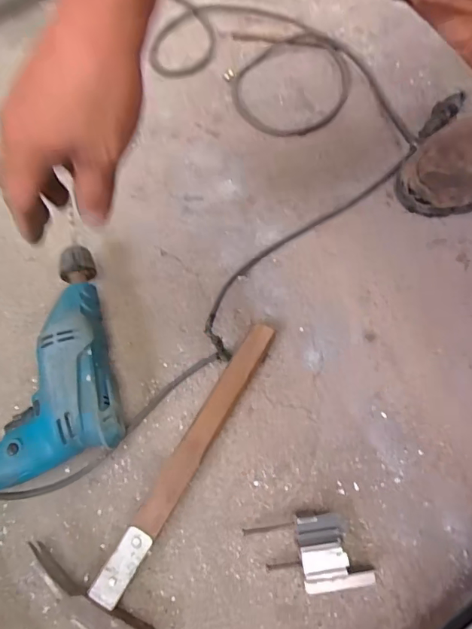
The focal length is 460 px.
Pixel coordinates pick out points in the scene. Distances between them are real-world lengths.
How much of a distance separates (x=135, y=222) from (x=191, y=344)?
0.168 m

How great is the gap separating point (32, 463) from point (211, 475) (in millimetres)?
166

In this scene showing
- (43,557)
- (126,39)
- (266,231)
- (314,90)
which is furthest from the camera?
(314,90)

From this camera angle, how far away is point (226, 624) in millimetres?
395

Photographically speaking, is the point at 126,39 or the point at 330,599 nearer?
the point at 126,39

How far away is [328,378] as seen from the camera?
1.586 feet

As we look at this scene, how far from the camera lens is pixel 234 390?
46.4 cm

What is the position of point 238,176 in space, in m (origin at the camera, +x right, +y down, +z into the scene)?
(0.002, -0.168, 0.576)

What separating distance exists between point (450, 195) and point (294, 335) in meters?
0.233

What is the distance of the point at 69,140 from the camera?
0.849 ft

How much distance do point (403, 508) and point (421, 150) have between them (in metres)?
0.395

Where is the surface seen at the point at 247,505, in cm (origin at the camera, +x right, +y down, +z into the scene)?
(1.1, 18.2, 43.5)

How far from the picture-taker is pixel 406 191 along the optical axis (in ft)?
1.757

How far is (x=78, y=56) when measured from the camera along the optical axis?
24.3 cm

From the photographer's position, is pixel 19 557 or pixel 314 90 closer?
pixel 19 557

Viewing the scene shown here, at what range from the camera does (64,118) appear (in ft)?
0.830

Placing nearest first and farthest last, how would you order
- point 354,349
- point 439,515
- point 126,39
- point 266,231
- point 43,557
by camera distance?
1. point 126,39
2. point 43,557
3. point 439,515
4. point 354,349
5. point 266,231

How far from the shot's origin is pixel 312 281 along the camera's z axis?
524 millimetres

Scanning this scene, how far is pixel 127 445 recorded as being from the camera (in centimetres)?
45.4

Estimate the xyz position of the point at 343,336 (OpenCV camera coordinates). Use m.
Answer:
(0.115, 0.024, 0.501)

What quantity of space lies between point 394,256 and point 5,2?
0.626 meters

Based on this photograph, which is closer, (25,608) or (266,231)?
(25,608)

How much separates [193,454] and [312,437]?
0.397 feet
